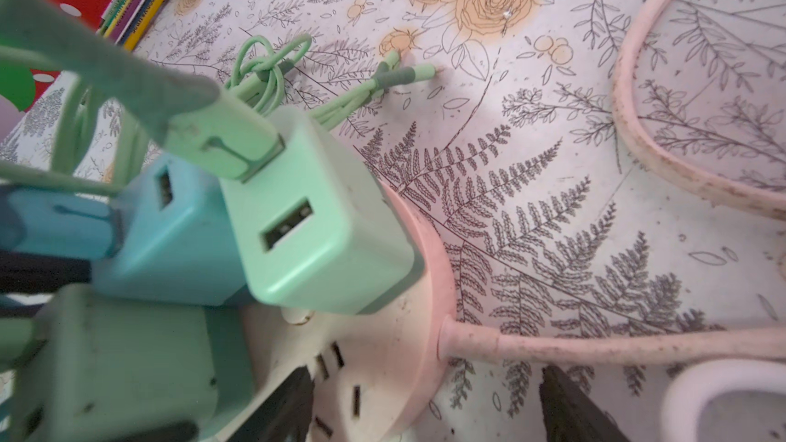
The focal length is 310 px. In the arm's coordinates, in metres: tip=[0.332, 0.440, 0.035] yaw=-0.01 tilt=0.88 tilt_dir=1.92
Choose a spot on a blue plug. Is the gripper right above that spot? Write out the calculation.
Blue plug: pixel (79, 235)
Spot straight below the gripper: (424, 385)
Error right in the picture ≈ -0.058 m
Error up in the picture ≈ 0.035 m
Picture right, in the arm's axes = (cos(yaw), sin(yaw)) = (cos(-0.01), sin(-0.01)) = (1.000, -0.010)
Picture up, in the arm's axes = (-sin(yaw), cos(yaw)) = (0.010, 1.000)
Move = error right * picture right + error up * picture up = -0.058 * (1.000, -0.010) + 0.035 * (0.010, 1.000) = (-0.058, 0.036) m
Target = tip + move = (0.332, 0.440) + (-0.058, 0.036) = (0.274, 0.476) m
Length of the move = sqrt((-0.058)^2 + 0.036^2) = 0.068 m
Lined up (within 0.02 m)? 0.068 >= 0.02, so no
